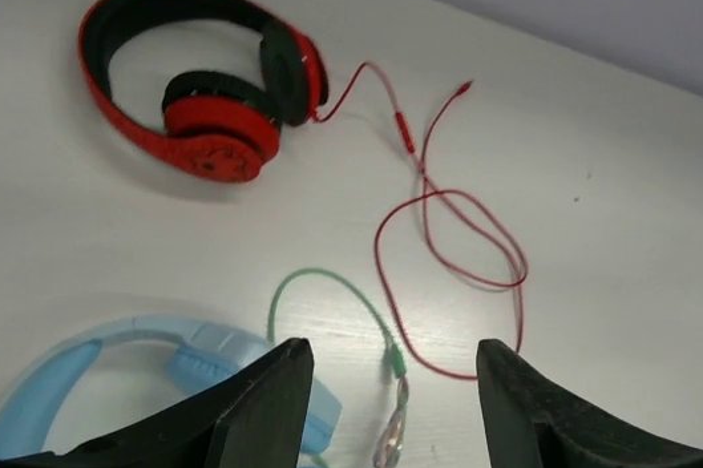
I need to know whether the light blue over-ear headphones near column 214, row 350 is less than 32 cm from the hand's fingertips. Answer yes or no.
yes
